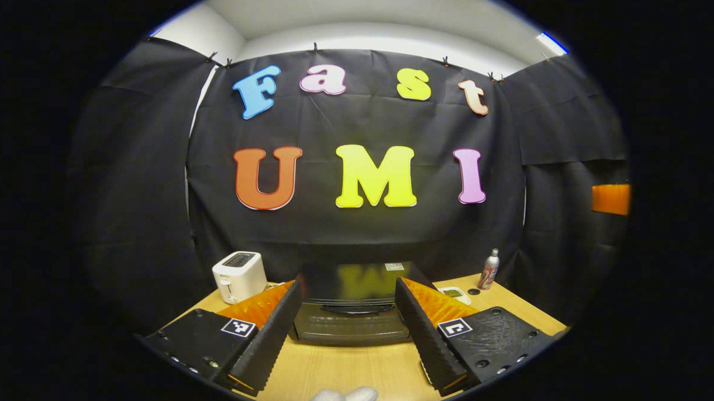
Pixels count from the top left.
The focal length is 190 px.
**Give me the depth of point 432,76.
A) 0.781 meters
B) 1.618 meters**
A

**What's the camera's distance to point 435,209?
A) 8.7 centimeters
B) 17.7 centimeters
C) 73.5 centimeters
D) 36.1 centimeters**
C

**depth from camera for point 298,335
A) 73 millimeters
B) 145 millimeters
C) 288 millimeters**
C

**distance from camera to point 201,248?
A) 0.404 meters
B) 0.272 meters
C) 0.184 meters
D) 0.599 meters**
D

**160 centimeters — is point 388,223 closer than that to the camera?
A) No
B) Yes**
B

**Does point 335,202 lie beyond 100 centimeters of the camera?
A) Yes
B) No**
B

